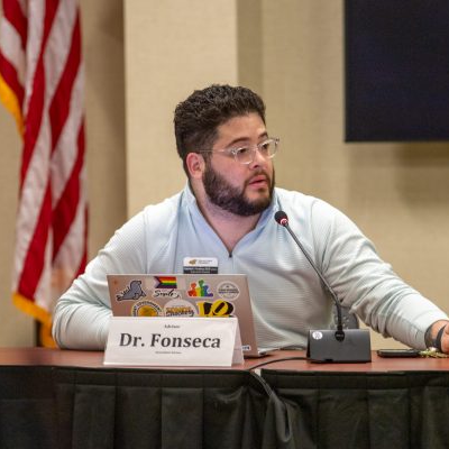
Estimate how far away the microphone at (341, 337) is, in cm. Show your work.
Edge pixels: (284, 211), (320, 363)
Physical size across the view ≈ 39.2 cm
Size in pixels = √((320 − 284)² + (363 − 211)²) = 156 px
Focal length ≈ 2020 px
Depth = focal length × physical size ÷ size in pixels = 2020 × 39.2 ÷ 156 = 507.6 cm
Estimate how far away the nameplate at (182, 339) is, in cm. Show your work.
Edge pixels: (106, 342), (241, 343)
Physical size across the view ≈ 33.1 cm
Size in pixels = √((241 − 106)² + (343 − 342)²) = 135 px
Depth = focal length × physical size ÷ size in pixels = 2020 × 33.1 ÷ 135 = 495.3 cm
